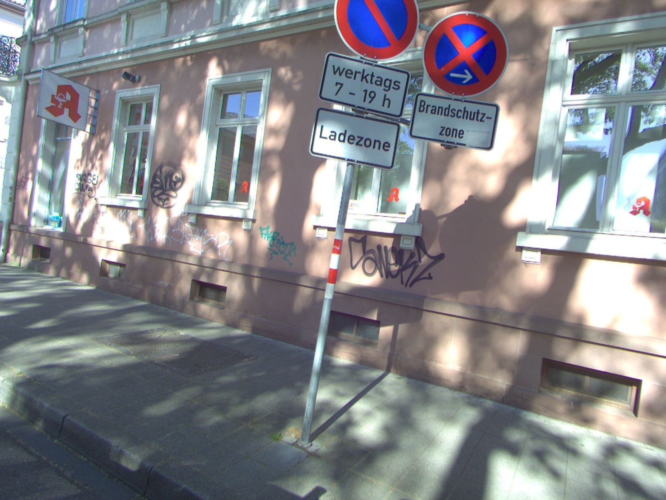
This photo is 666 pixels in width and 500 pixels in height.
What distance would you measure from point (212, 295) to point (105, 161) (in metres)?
3.80

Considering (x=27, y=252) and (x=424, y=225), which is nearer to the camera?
(x=424, y=225)

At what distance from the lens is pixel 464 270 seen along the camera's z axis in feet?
14.2

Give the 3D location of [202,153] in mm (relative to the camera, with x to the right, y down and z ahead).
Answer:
(-2069, -1465, 6628)

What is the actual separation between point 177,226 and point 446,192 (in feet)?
14.6

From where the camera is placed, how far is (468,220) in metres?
4.37

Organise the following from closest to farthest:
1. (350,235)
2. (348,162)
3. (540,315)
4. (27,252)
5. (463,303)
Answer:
1. (348,162)
2. (540,315)
3. (463,303)
4. (350,235)
5. (27,252)

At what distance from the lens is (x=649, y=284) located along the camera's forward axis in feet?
11.5

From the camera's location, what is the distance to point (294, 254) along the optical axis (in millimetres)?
5522

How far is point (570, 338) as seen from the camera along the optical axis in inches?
146

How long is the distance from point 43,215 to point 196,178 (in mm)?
5270

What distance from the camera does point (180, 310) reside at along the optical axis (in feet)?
21.3

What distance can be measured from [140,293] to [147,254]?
667 millimetres

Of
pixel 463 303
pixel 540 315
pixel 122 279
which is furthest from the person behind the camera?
pixel 122 279

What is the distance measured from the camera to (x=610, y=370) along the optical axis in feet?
11.6

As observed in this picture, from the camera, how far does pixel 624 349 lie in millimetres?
3474

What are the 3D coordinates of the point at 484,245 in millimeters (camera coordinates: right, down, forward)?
(1593, -47, 4272)

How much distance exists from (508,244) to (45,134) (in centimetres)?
1012

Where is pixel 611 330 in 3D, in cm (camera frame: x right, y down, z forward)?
(248, 69, 358)

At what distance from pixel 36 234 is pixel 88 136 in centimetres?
250

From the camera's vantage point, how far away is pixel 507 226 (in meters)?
4.17

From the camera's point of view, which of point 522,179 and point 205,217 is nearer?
point 522,179

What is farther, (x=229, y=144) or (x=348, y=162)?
(x=229, y=144)
